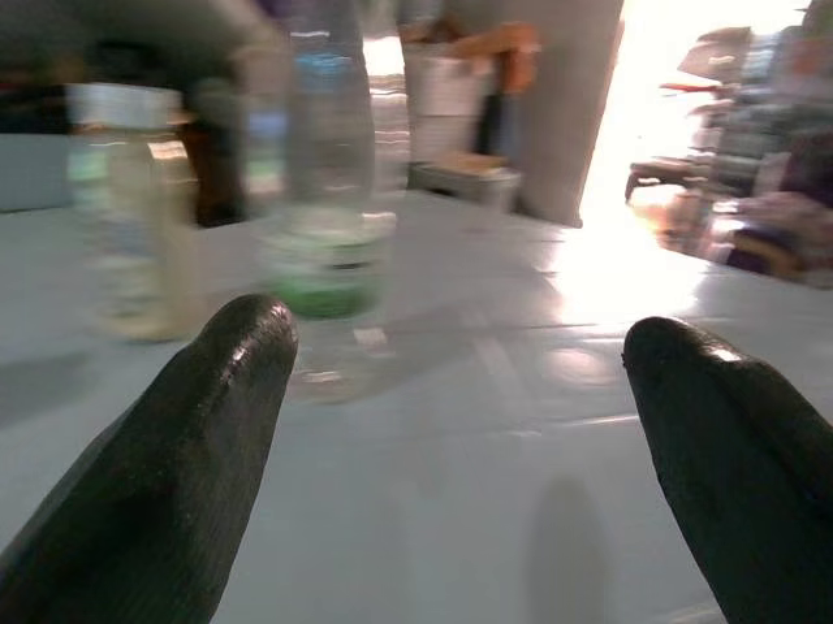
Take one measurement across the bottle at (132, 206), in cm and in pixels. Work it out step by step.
Actual size ≈ 13.2 cm
Edge pixels: (131, 86), (134, 338)
Size in pixels = √((134 − 131)² + (338 − 86)²) = 252 px
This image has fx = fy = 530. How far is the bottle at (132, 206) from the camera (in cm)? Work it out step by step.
Distance = focal length × actual size ÷ size in pixels = 530 × 13.2 ÷ 252 = 27.8 cm
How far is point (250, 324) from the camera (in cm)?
8.6
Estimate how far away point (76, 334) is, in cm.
28.8
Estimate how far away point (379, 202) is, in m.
0.24
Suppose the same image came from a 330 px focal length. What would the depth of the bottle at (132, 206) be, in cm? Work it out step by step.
Distance = focal length × actual size ÷ size in pixels = 330 × 13.2 ÷ 252 = 17.3 cm
